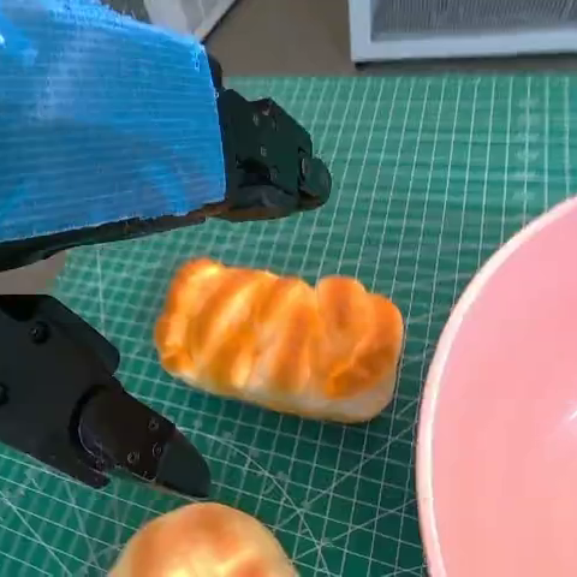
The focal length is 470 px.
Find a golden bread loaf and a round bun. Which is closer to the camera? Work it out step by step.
Golden bread loaf: pixel (281, 339), depth ≈ 19.4 cm
Round bun: pixel (198, 548), depth ≈ 15.9 cm
Compare the depths: 15.9 < 19.4
Closer: round bun
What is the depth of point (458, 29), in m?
1.179
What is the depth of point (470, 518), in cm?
13.8
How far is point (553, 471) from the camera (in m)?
0.174
